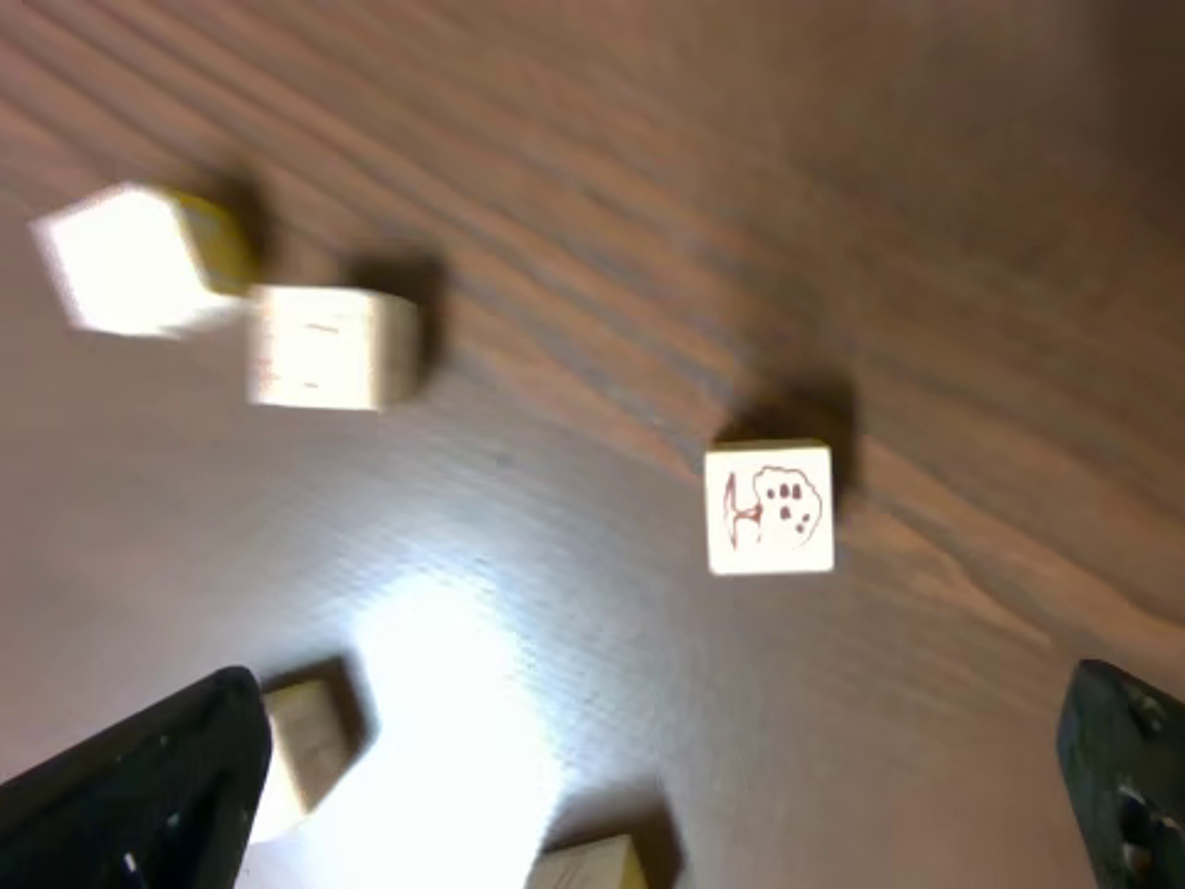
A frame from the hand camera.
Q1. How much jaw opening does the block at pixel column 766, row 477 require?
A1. 31 mm.

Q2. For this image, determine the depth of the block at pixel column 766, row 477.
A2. 199 mm.

